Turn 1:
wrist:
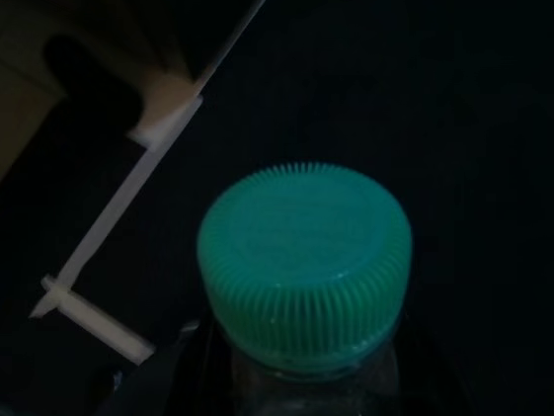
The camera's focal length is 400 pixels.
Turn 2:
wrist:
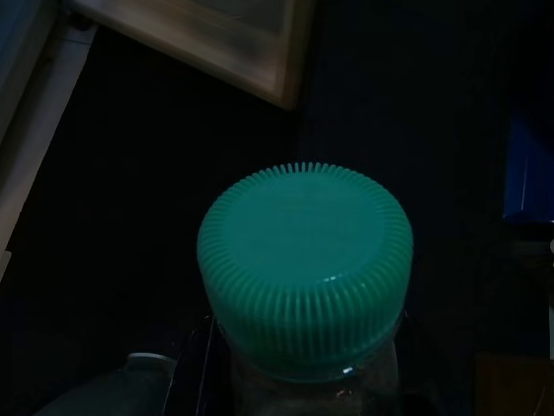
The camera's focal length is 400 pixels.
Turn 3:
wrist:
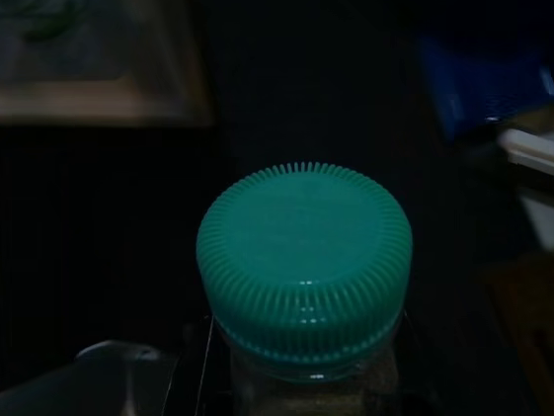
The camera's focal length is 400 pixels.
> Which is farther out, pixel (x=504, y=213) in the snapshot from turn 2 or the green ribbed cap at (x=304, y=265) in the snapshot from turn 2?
pixel (x=504, y=213) in the snapshot from turn 2
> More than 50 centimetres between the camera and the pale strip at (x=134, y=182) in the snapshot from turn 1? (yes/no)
yes
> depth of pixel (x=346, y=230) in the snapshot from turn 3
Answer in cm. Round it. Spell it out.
seven centimetres
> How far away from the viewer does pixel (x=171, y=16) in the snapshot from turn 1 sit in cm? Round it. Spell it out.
forty-five centimetres
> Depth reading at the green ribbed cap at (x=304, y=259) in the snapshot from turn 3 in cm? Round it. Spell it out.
six centimetres
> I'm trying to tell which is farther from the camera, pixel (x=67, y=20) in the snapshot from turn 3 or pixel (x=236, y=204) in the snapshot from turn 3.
pixel (x=67, y=20) in the snapshot from turn 3
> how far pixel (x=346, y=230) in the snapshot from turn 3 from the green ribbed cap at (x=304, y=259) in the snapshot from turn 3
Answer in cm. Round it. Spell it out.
one centimetre
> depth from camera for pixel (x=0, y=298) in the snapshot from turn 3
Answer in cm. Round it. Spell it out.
fifty-four centimetres
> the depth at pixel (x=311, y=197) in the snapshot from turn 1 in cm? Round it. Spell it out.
seven centimetres
